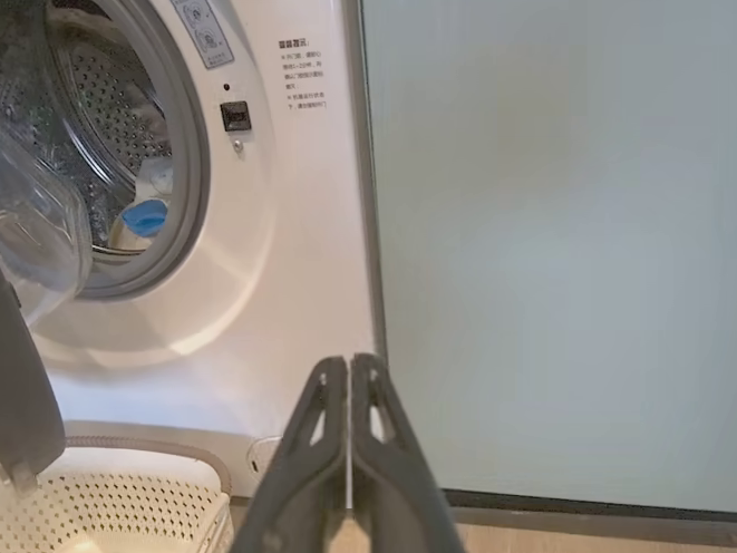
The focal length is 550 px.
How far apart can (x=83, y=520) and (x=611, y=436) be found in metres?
0.597

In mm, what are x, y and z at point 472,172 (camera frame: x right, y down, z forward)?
(73, -74, 397)

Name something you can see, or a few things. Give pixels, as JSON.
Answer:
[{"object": "drum", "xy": [88, 102]}]

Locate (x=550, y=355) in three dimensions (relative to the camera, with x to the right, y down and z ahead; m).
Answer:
(0.153, 0.068, 0.465)

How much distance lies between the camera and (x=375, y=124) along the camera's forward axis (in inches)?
15.33

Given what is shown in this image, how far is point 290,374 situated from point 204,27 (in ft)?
1.006

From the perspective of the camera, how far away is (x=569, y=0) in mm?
335

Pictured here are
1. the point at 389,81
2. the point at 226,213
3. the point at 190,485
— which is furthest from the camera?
the point at 190,485

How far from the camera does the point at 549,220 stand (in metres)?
0.406

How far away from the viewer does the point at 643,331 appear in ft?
1.445

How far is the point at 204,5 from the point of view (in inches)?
14.96

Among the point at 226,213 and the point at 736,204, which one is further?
the point at 226,213

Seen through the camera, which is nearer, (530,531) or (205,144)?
(205,144)

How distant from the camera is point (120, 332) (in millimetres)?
556

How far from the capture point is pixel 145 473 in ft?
1.935

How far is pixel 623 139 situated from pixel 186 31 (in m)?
0.314

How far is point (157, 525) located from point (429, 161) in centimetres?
52.1

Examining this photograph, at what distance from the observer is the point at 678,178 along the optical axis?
37.8 centimetres
